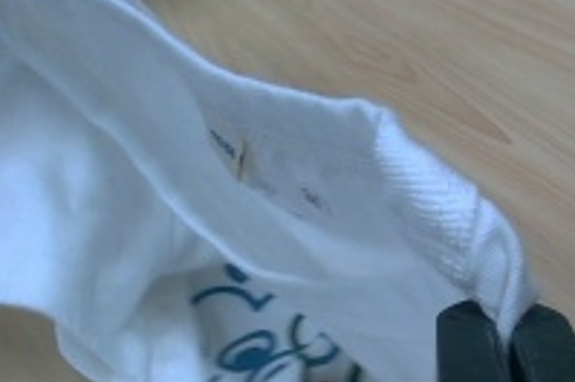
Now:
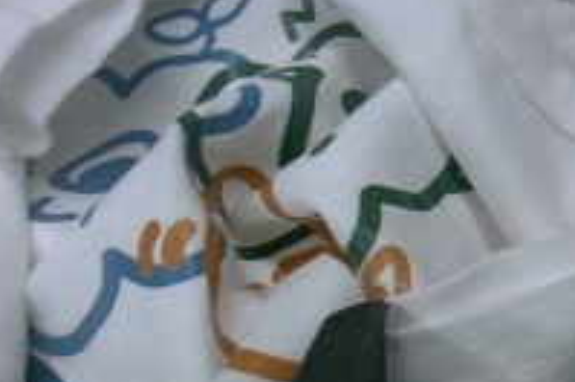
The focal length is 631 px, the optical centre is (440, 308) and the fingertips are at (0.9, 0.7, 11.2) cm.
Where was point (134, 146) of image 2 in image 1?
[261, 340]
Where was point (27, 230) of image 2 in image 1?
out of view
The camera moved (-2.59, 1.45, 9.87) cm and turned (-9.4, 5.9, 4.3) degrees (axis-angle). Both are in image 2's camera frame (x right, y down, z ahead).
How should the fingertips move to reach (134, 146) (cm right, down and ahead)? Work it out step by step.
Match in image 1: (261, 340)
Lens distortion: small
Corrected for the turn = (261, 340) rotated by (9.4, -5.9, -4.3) degrees = (187, 252)
Parallax in y = 252 - 146 = 106 px
Pixels from centre = 252 - 308 = -56 px
Depth = (focal length · move down - pixels from centre · move ahead) / parallax = (631 · 1.45 - (-56) · 9.87) / 106 = (914.95 - (-552.72)) / 106 = 1467.67 / 106 = 13.8 cm
Right of the camera = (x - centre x) · depth / focal length = (134 - 440) · 13.8 / 631 = -6.7 cm
Down from the camera = (y - centre y) · depth / focal length = (146 - 308) · 13.8 / 631 = -3.5 cm
Offset = (right, down, depth) - fingertips = (-6.7, -3.5, 13.8) - (0.9, 0.7, 11.2) = (-7.6, -4.2, 2.6) cm
Would the fingertips close on that exact spot? no
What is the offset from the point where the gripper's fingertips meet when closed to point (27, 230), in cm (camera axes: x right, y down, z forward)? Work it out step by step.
Match in image 1: out of view, so can't triangulate
Depth by eye ≈ 11.1 cm
Right of the camera = (x - centre x) · depth / focal length = (27 - 440) · 11.1 / 631 = -7.3 cm
Down from the camera = (y - centre y) · depth / focal length = (230 - 308) · 11.1 / 631 = -1.4 cm
Offset = (right, down, depth) - fingertips = (-7.3, -1.4, 11.1) - (0.9, 0.7, 11.2) = (-8.2, -2.1, -0.1) cm
Would the fingertips close on that exact spot? no
